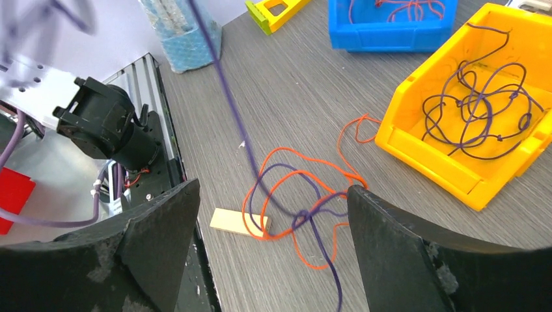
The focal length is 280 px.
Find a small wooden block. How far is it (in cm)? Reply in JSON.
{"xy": [237, 222], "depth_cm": 33.9}
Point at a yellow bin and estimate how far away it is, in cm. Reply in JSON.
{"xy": [433, 153], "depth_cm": 27.0}
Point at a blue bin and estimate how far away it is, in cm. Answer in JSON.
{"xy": [390, 29], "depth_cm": 35.5}
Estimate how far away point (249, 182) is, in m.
0.380
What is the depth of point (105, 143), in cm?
35.7
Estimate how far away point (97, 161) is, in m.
0.512
